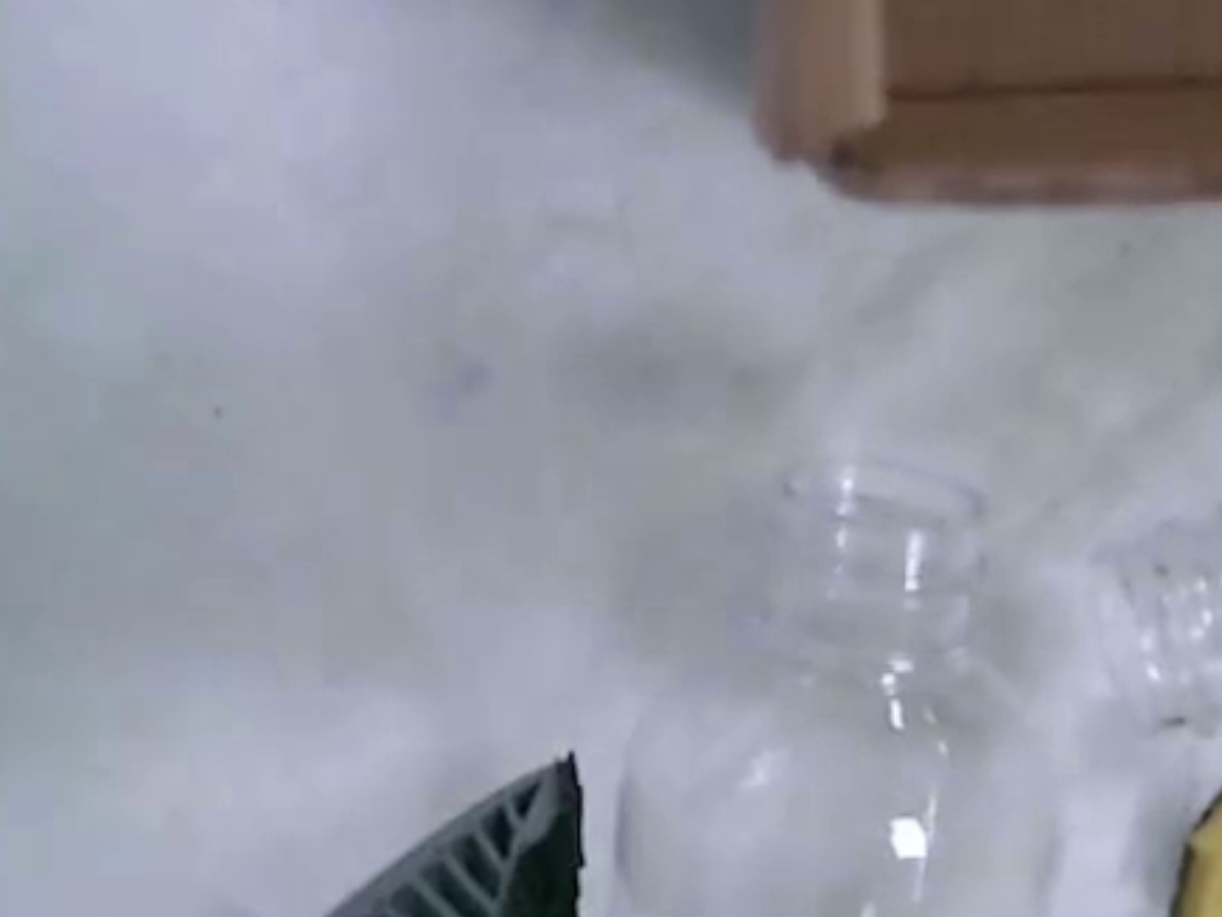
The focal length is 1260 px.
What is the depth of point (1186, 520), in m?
0.132
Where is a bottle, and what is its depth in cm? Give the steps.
Pixel: (833, 865)
Edges: (616, 866), (1047, 884)
Apparent size = √((1047 − 616)² + (884 − 866)²) = 431 px
True size ≈ 4.9 cm
Distance from the camera = focal length × true size ÷ apparent size = 1260 × 4.9 ÷ 431 = 14.3 cm
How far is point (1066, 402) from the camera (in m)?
0.128
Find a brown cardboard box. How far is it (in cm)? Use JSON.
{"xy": [940, 65], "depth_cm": 11.4}
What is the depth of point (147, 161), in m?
0.120
